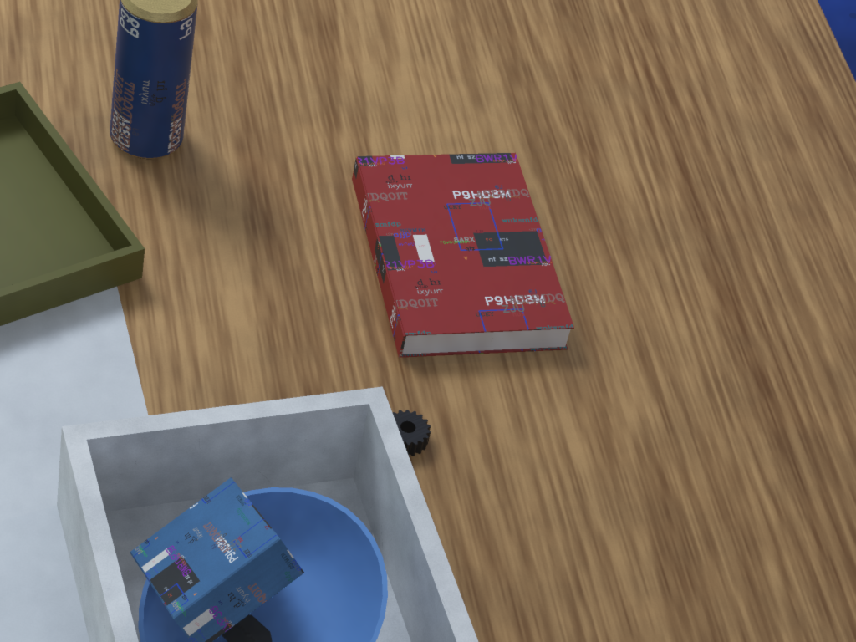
the point at x=185, y=602 camera range (metres): 1.21
the box @ x=216, y=563 distance from lens (metres): 1.22
sensor-to-gear @ x=413, y=430 distance (metres): 1.44
the can @ x=152, y=75 to the point at x=185, y=602 straight line (metres): 0.46
the book @ x=460, y=255 distance to camera (metres): 1.54
deeper object, the can @ x=152, y=75 vs the point at x=835, y=85: point at x=835, y=85
the point at x=838, y=288 depth from viewpoint (metres): 1.61
range to the point at x=609, y=169 (metres): 1.66
